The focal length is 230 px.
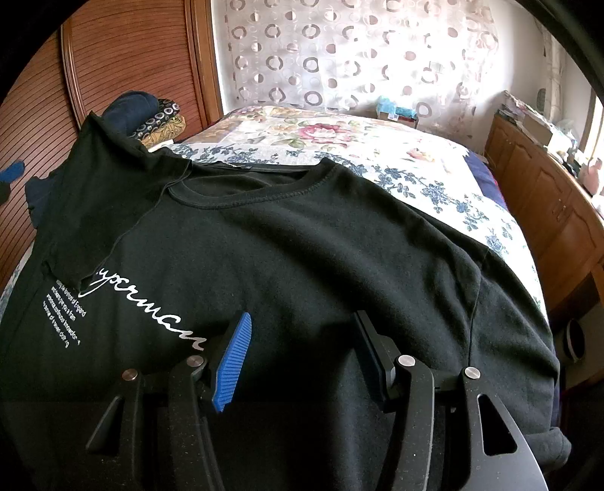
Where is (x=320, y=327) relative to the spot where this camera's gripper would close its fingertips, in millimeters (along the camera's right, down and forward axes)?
(7, 0, -9)

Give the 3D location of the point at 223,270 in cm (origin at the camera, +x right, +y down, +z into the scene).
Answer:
(-5.2, 0.9, 14.6)

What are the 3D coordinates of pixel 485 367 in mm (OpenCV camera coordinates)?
(109, 66, 100)

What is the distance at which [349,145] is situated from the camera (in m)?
0.83

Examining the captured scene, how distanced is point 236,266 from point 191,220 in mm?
68

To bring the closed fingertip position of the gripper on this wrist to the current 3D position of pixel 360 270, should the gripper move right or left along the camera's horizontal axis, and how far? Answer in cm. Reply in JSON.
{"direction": "right", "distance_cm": 3.1}

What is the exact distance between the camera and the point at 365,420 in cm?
9.1

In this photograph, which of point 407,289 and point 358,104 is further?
point 358,104

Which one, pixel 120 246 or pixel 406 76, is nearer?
pixel 120 246

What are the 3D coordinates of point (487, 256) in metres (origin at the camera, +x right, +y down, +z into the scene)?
(0.143, 0.000, 0.144)

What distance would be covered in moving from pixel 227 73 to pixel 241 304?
7.421 feet

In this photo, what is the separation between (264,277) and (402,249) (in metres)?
0.09

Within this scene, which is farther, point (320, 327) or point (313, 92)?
point (313, 92)

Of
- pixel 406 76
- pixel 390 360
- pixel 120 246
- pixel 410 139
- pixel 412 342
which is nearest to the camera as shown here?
pixel 390 360

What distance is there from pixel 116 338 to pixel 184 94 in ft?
3.94

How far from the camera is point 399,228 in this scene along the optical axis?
0.16 m

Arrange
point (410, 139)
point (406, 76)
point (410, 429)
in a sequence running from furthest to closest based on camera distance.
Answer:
point (406, 76) > point (410, 139) > point (410, 429)

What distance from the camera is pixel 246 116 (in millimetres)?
1080

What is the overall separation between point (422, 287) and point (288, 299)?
80 mm

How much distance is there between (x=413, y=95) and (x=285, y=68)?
3.337 feet

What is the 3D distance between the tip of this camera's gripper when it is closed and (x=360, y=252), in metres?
0.05

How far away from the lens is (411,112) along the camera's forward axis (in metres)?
1.37

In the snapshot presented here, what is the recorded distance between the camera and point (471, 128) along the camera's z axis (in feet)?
4.27

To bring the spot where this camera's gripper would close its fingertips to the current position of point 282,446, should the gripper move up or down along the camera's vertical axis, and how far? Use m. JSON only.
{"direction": "down", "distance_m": 0.050}

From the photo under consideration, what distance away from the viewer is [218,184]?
0.688ft

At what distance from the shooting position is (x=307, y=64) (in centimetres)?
137.8

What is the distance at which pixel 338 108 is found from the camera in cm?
161.0
